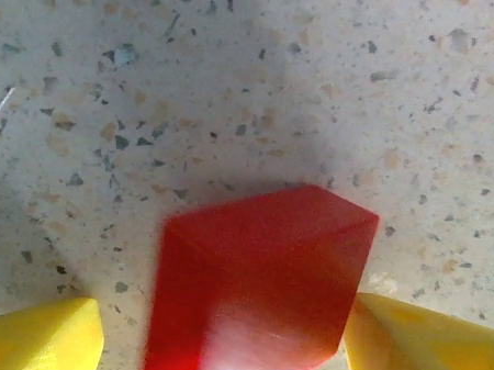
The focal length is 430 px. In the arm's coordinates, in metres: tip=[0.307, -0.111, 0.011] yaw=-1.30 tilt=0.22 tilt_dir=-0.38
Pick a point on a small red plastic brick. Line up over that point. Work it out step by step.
Small red plastic brick: at (254, 301)
Spot straight below the gripper: (220, 314)
Offset right in the image: about 0.002 m
Offset up in the image: about 0.019 m
Image right, in the arm's axes = (cos(yaw), sin(yaw)) = (cos(-1.30), sin(-1.30)) = (0.267, -0.964)
Image up, in the arm's axes = (-sin(yaw), cos(yaw)) = (0.964, 0.267)
Move = offset right * image right + offset up * image up = 0.002 * (0.267, -0.964) + 0.019 * (0.964, 0.267) = (0.019, 0.003) m
New position = tip + move = (0.307, -0.111) + (0.019, 0.003) = (0.326, -0.108) m
Distance to move = sqrt(0.019^2 + 0.003^2) = 0.019 m
Lined up already (within 0.02 m)? 0.019 < 0.02, so yes
